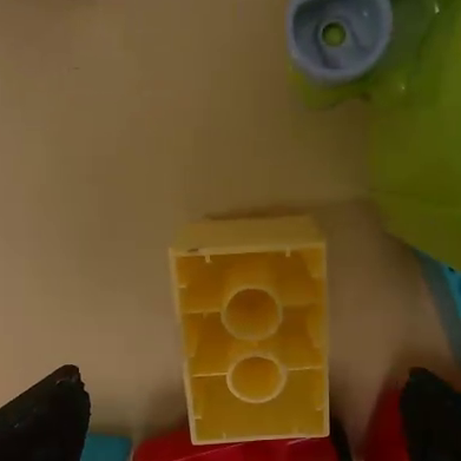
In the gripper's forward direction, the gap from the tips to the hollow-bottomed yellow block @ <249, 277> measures 1.4 centimetres.
